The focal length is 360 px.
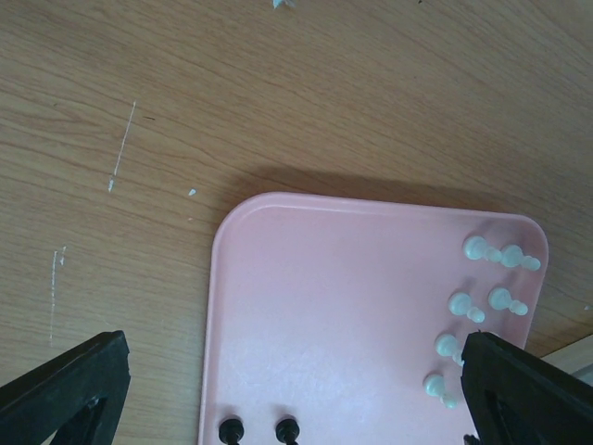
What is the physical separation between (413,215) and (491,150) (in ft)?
0.221

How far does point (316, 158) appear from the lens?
205 mm

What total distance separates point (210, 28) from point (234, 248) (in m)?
0.114

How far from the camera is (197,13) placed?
175 mm

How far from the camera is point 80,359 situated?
0.076 m

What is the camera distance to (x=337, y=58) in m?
0.195

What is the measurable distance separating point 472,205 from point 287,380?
0.540ft

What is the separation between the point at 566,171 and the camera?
246 millimetres

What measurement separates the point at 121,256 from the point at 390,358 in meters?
0.182

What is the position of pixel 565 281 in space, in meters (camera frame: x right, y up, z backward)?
(0.204, -0.043, -0.269)

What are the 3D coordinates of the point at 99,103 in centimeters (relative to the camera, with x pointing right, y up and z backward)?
(-9.4, 5.9, -17.4)

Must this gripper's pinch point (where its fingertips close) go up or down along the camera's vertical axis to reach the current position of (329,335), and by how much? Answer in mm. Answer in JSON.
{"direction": "down", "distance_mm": 36}

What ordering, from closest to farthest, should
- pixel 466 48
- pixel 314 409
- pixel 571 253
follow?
1. pixel 466 48
2. pixel 314 409
3. pixel 571 253

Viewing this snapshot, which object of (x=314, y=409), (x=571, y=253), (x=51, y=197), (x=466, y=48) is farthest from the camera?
(x=571, y=253)

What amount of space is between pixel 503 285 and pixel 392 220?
10.3cm

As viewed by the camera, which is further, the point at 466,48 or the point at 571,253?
the point at 571,253

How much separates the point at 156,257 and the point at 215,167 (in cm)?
5.9

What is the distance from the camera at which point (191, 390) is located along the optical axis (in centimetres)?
22.0

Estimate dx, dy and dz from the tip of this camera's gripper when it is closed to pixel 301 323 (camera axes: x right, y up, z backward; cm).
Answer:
(0.5, -2.7, -12.9)

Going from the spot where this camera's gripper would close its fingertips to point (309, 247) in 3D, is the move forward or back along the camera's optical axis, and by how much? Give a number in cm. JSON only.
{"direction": "forward", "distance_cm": 11.8}

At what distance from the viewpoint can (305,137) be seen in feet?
0.658

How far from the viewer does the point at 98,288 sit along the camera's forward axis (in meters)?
0.194

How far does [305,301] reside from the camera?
221mm

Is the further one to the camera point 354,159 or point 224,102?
point 354,159

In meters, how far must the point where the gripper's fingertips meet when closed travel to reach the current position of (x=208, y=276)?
0.121

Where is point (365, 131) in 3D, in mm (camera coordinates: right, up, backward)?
(41, 53, -207)

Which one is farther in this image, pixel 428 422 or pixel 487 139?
pixel 428 422
